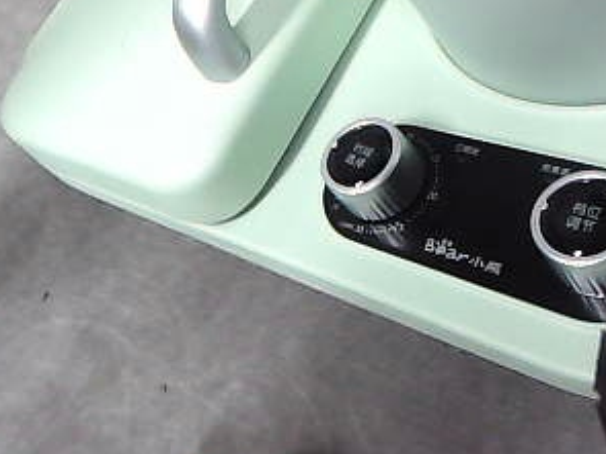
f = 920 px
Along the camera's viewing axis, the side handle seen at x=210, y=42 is thirty-six centimetres out.
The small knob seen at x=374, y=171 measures four centimetres across.
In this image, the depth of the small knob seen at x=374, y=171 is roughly thirty-two centimetres.
